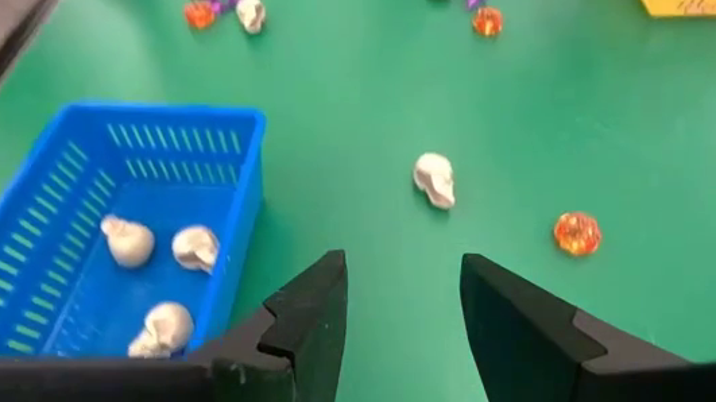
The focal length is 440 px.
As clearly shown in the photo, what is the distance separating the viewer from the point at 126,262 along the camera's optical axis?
9.10 inches

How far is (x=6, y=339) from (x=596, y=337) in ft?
0.784

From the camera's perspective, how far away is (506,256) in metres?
0.243

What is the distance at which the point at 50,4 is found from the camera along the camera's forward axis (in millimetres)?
391

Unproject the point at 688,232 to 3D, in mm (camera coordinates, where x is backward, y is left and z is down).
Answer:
(-248, -192, 18)

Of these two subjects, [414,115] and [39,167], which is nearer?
[39,167]

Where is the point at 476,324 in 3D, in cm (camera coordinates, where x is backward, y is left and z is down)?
(-9.1, -2.5, 2.6)

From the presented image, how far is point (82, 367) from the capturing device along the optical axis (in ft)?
0.116

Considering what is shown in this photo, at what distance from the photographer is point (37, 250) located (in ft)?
0.696

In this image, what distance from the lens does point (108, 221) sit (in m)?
0.236

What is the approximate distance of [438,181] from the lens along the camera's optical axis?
249 mm

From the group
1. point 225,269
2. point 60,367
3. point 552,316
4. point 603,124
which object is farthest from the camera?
point 603,124

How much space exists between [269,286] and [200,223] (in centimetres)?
5.6

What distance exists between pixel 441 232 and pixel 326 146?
0.095 m

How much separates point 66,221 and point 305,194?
128 millimetres

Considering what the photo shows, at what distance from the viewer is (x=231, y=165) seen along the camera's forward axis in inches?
9.89

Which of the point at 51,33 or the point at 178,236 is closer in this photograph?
the point at 178,236

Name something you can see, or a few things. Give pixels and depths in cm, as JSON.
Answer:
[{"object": "orange-red pumpkin trinket", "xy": [576, 234], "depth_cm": 24.3}, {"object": "whitish-cream skull trinket", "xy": [434, 180], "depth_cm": 24.9}]
